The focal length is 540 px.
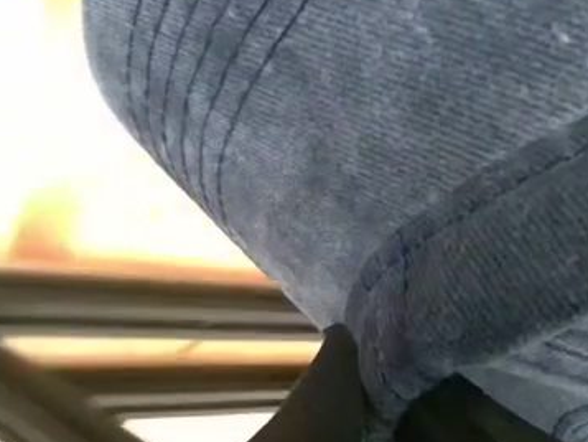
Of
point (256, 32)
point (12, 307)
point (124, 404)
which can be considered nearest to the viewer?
point (256, 32)

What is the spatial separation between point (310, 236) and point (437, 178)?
30 mm

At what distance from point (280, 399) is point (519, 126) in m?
0.296

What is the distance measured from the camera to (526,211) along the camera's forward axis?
0.071 metres

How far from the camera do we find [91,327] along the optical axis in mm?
260

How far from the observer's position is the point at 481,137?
77 millimetres

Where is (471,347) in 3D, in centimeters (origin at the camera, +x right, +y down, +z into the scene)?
(2.5, 1.8, 7.4)

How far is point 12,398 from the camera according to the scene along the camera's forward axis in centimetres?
21.1

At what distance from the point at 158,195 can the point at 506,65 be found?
195 millimetres

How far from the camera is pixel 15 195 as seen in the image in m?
0.223

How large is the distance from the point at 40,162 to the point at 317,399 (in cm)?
18.9

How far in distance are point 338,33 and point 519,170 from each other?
3.7 centimetres

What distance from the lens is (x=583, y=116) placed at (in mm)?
69

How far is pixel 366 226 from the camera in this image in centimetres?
9.2

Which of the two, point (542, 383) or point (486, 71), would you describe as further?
point (542, 383)

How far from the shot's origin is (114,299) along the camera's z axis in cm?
26.2

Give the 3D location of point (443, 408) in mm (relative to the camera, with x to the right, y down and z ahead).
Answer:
(20, 24, 68)

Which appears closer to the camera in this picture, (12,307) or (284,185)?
(284,185)

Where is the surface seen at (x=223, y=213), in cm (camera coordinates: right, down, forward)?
(-1.6, -0.2, 12.3)

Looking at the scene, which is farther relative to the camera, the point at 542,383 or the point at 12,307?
the point at 12,307

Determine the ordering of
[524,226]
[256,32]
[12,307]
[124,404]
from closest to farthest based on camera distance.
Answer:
[524,226]
[256,32]
[12,307]
[124,404]

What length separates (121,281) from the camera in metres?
0.262
